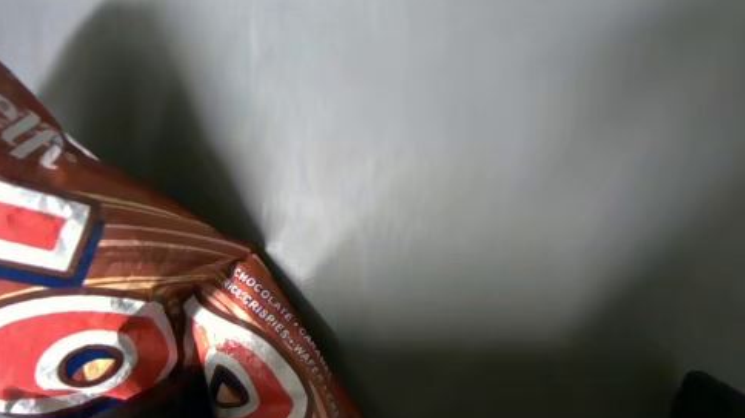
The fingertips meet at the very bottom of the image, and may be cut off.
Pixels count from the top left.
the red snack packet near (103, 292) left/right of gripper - Left.
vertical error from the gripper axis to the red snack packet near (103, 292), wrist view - Up by 2.9 cm.
